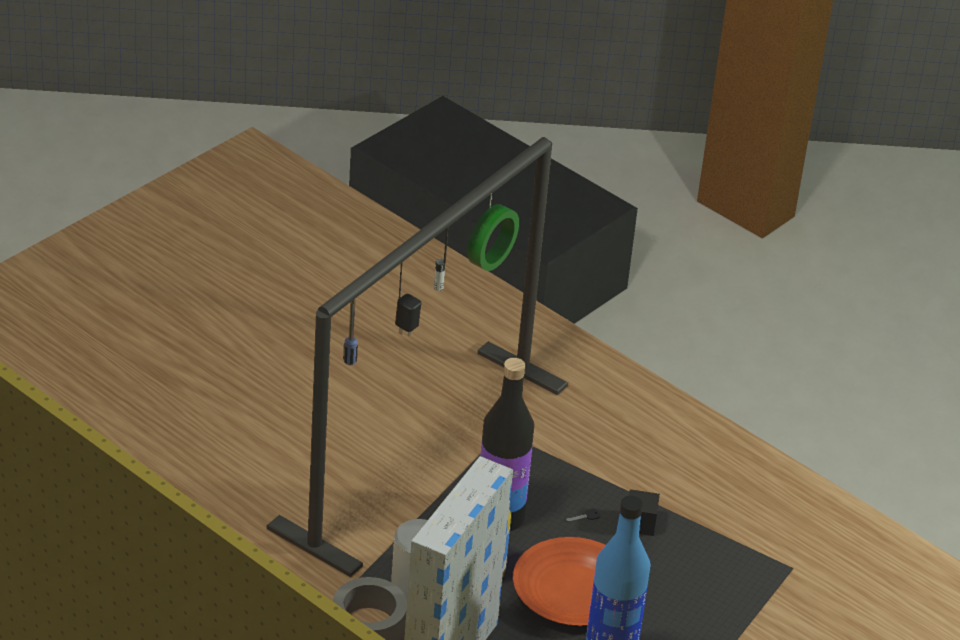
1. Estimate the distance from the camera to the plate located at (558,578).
About 3.98 m.
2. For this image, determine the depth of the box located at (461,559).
Depth: 3.64 m.
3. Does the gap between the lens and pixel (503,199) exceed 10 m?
no
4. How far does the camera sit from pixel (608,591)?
Looks like 3.74 m.
